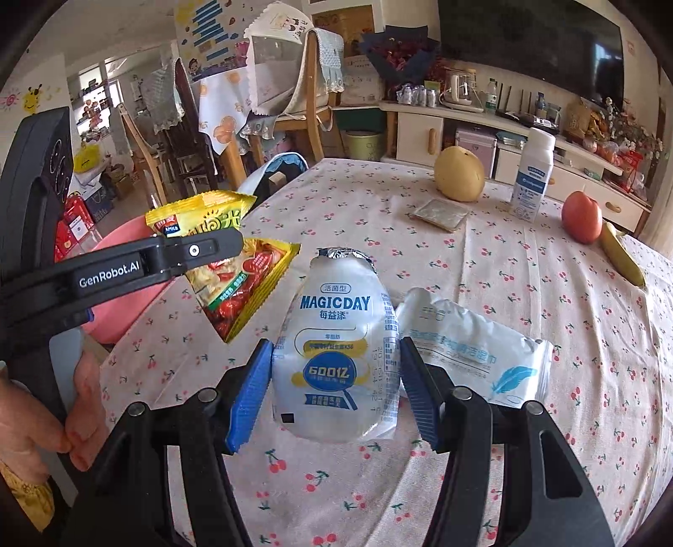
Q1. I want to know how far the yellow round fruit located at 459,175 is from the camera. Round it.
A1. 31 centimetres.

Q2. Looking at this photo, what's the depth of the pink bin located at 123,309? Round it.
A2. 22 centimetres.

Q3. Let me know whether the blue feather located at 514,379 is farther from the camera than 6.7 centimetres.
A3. Yes.

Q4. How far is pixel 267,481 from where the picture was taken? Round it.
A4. 13 centimetres.

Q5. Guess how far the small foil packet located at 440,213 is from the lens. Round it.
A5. 31 centimetres.

